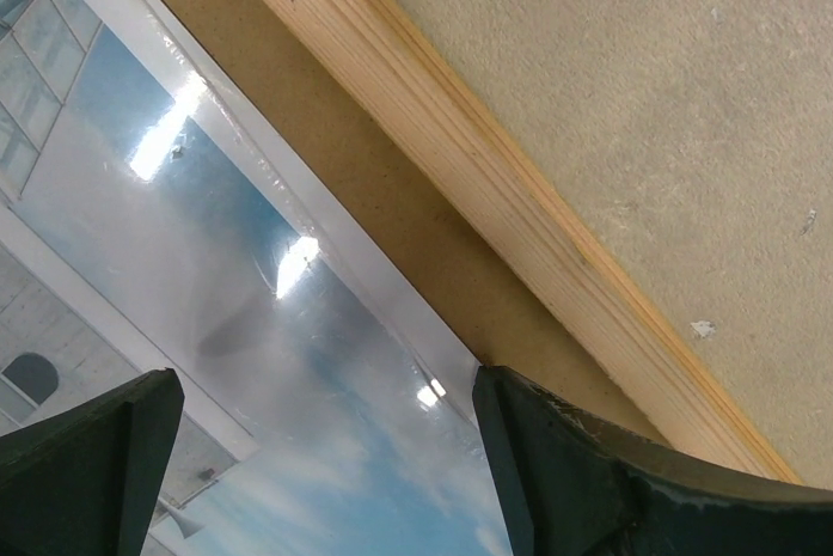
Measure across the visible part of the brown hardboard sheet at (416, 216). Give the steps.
Actual size ≈ 2.1 cm
Edges: (382, 248), (440, 196)
Size in the image = √((440 − 382)² + (248 − 196)²) = 78 px
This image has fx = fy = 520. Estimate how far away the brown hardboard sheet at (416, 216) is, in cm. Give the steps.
Distance from the camera = focal length × actual size / size in the image = 520 × 2.1 / 78 = 14.0 cm
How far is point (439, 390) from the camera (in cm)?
15.8
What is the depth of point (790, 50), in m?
0.117
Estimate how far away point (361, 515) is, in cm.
18.0
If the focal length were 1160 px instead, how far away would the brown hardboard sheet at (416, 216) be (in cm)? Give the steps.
Distance from the camera = focal length × actual size / size in the image = 1160 × 2.1 / 78 = 31.2 cm
